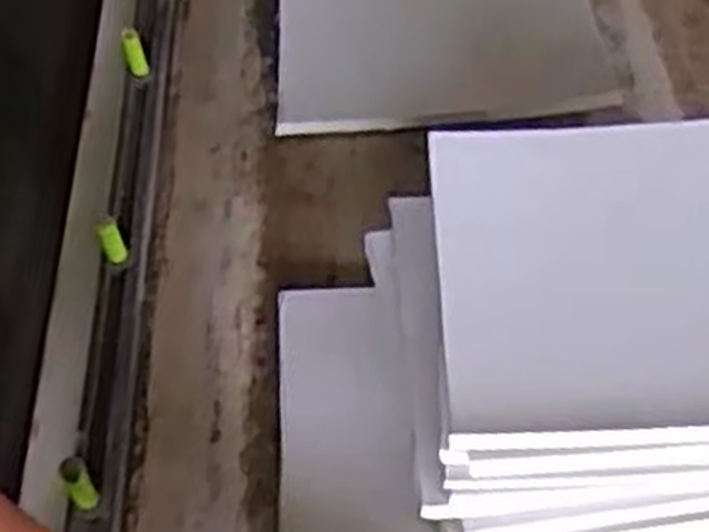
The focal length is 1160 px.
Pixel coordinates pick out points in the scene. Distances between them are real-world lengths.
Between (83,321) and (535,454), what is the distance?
371 mm

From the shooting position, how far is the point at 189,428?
2.537ft

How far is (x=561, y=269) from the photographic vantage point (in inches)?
26.20

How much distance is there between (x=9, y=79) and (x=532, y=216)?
87.0cm

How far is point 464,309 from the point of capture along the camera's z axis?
653 millimetres

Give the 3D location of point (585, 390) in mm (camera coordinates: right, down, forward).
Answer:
(123, 66, 612)

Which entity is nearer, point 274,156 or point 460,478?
point 460,478

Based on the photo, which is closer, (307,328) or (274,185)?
(307,328)

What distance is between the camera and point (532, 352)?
63.2 cm

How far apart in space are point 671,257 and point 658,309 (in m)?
0.036

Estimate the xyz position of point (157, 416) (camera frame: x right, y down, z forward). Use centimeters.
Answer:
(-12.6, 9.7, 78.1)

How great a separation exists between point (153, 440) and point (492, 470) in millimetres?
250

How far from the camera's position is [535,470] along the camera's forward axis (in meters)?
0.618

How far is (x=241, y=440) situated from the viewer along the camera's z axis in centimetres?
76.2

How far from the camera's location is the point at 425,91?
922mm

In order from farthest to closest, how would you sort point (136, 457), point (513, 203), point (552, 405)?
point (136, 457)
point (513, 203)
point (552, 405)

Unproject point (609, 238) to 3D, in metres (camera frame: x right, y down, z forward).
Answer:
(0.150, -0.016, 0.674)

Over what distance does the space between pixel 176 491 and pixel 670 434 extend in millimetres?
315

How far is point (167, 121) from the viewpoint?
0.923 m

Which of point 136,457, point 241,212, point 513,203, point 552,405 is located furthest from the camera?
point 241,212

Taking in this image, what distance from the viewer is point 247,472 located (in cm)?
74.8

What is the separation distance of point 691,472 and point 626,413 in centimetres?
6.5

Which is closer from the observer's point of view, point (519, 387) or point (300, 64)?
point (519, 387)
